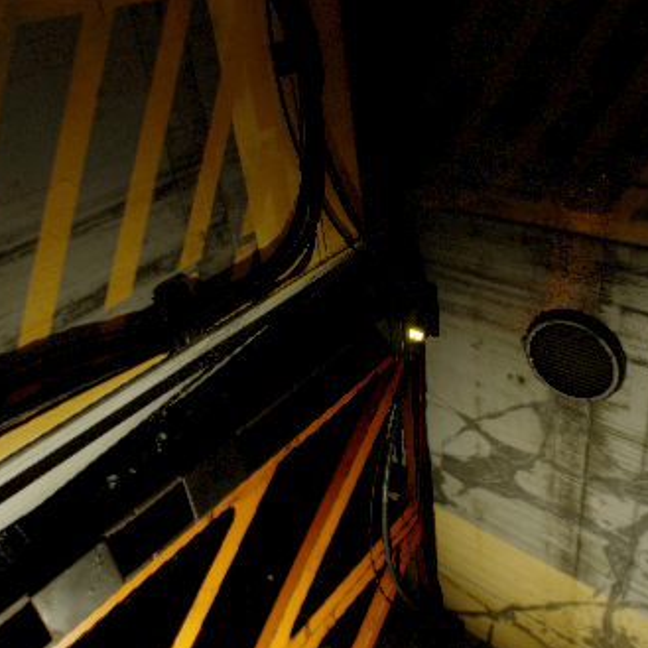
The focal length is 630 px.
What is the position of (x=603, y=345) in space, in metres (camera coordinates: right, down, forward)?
(2.15, 0.15, 4.75)

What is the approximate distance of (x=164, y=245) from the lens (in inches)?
144

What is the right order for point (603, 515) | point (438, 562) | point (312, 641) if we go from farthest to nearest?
1. point (438, 562)
2. point (312, 641)
3. point (603, 515)

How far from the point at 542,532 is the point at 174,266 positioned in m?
4.78

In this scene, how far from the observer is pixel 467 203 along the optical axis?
16.6 feet

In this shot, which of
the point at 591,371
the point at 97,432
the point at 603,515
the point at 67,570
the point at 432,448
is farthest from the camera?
the point at 432,448

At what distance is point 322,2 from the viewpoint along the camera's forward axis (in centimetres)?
400

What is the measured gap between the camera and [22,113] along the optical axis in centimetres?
289

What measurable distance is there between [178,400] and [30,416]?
8.84 feet

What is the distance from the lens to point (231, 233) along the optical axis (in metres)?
4.01

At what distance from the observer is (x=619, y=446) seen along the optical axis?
5.24 meters

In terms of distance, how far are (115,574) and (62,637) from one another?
1.36 ft

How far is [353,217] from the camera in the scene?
15.5 feet

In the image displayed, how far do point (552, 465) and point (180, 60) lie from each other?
4727 millimetres

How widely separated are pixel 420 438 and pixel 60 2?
5069 millimetres

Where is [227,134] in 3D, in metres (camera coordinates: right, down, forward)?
(-0.57, -1.15, 3.76)

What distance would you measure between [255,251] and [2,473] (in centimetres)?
191

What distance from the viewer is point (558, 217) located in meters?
4.56

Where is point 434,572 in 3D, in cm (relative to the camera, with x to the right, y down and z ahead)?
(141, 308, 808)

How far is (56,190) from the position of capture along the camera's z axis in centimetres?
311

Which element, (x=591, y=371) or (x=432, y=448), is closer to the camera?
(x=591, y=371)

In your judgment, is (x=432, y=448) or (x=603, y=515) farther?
(x=432, y=448)

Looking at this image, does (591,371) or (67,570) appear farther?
(591,371)
